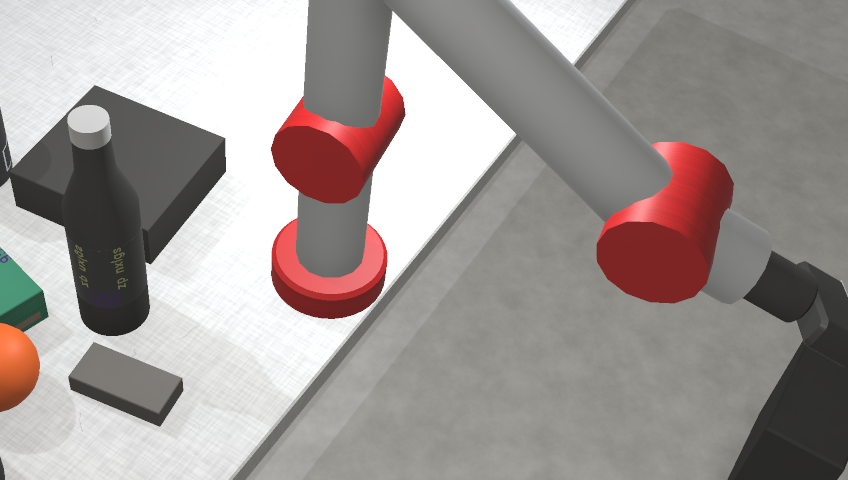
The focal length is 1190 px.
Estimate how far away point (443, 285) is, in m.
2.303
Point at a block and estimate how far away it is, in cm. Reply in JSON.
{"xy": [126, 384], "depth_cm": 97.9}
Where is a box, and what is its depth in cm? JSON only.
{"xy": [145, 156], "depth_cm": 110.9}
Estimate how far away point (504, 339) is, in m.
2.235
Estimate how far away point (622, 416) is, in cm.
215.2
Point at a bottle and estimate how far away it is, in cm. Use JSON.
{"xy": [103, 230], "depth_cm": 92.9}
